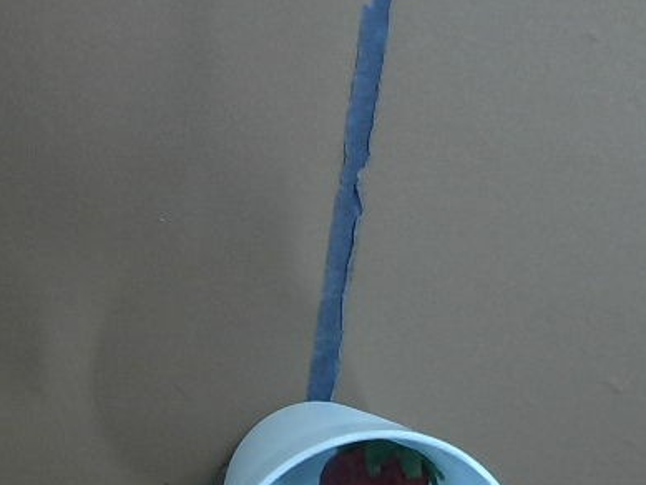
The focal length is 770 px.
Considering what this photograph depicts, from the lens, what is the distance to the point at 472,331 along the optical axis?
26.4 cm

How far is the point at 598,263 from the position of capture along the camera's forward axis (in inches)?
10.74

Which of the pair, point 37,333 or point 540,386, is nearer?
point 37,333

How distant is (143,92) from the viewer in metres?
0.24

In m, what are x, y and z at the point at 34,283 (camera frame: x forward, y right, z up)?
(0.238, -0.088, -0.012)

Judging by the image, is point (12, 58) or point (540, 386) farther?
point (540, 386)

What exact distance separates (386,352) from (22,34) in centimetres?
15.2

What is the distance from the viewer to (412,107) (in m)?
0.26

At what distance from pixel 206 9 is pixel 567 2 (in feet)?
0.41

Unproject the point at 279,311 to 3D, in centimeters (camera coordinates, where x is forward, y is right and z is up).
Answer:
(25.2, -1.4, -2.2)

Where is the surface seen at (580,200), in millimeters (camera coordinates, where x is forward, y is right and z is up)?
(271, 91, 15)

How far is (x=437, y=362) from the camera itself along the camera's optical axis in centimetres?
26.2

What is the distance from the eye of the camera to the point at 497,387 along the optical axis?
26.6 cm

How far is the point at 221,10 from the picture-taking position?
24.8cm

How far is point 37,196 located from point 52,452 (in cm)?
7.9

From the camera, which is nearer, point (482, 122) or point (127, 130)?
point (127, 130)

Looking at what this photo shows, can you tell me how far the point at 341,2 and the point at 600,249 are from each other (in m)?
0.12

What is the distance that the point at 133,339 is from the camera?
0.800 ft

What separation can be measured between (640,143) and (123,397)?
0.650 ft

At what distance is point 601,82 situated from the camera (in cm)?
27.2

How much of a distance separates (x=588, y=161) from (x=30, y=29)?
0.19 meters
